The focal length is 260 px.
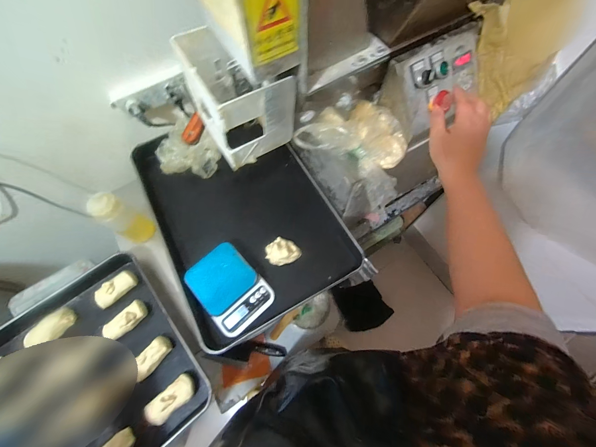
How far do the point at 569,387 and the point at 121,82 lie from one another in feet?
2.901

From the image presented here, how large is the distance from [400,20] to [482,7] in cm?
19.0

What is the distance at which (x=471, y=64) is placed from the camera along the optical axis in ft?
1.648

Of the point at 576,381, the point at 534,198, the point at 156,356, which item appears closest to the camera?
the point at 576,381

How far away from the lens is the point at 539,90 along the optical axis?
0.636 meters

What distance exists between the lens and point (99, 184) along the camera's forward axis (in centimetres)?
70.9

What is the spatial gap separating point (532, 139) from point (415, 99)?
429 mm

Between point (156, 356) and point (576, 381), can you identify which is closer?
point (576, 381)

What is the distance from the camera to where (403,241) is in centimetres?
149.6

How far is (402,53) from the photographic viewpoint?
45.1 centimetres

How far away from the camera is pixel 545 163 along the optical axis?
0.681m

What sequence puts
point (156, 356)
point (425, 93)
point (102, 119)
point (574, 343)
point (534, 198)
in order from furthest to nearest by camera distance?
1. point (574, 343)
2. point (534, 198)
3. point (102, 119)
4. point (156, 356)
5. point (425, 93)

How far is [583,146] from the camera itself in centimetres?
60.9

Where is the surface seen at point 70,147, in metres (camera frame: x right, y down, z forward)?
(-0.559, -0.188, 0.629)

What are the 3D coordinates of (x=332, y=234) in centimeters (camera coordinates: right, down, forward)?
(10.4, 3.3, 76.4)

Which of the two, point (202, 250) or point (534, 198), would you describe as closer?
point (202, 250)

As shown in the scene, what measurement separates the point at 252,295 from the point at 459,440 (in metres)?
0.458

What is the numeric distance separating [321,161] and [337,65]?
8.01 inches

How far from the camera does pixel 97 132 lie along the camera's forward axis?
2.167 ft

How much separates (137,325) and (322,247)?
499mm

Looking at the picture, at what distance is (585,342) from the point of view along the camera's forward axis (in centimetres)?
89.5

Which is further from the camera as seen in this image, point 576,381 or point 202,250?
point 202,250

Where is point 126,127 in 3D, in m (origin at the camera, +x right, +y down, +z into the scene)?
(-0.467, -0.263, 0.699)
